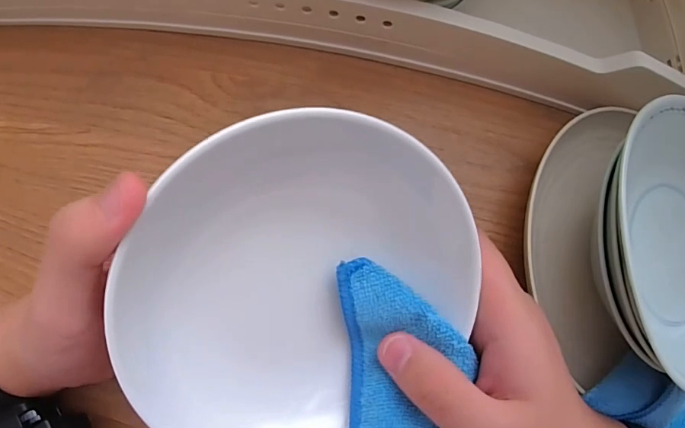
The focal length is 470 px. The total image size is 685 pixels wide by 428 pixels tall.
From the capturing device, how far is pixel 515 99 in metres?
0.304

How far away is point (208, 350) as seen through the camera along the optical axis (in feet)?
0.521

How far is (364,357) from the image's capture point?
201 millimetres

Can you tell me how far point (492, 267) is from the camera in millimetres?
195

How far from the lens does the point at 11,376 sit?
161 mm

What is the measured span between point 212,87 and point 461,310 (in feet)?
0.644

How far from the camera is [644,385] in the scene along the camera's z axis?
0.227m

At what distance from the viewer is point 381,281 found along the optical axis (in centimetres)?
19.3

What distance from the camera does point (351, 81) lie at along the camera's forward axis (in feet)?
0.950

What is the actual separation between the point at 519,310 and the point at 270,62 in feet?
0.679

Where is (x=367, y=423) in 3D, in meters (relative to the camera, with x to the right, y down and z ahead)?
(0.013, 0.089, 0.187)

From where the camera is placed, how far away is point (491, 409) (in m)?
0.170

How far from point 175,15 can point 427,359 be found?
24.8 centimetres

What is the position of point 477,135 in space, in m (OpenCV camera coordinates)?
(0.089, -0.050, 0.293)

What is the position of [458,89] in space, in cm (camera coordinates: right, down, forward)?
(7.9, -8.2, 29.7)
